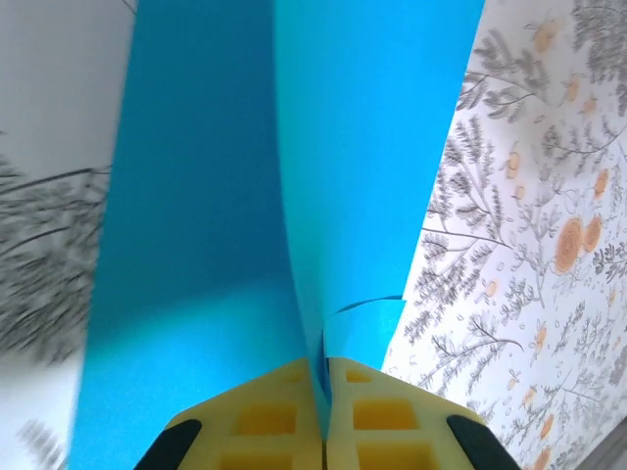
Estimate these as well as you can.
Point (547, 378) is how far from the camera? A rough figure will do. Spell it out. -> Twenty-nine centimetres.
Point (37, 76) is how far from the camera? A rough figure will do. Spell it out. -> Eight centimetres.
Point (224, 112) is how far from the camera? A rough figure will do. Spell it out. -> Ten centimetres.
Point (213, 173) is how far from the camera? A rough figure will do. Spell it out. -> Ten centimetres.
Point (524, 66) is how far from the camera? A rough figure will do. Spell it out. -> Eighteen centimetres.
Point (458, 283) is how far from the camera? A rough figure will do. Spell it out. -> Nineteen centimetres.
Please determine how far apart point (213, 173) and point (37, 76) are. A rough figure will do. Spell it out. -> Four centimetres.
Measure how far point (207, 25) and point (458, 283) are from each other. A rough figure will do. Spell it out. -> Sixteen centimetres.
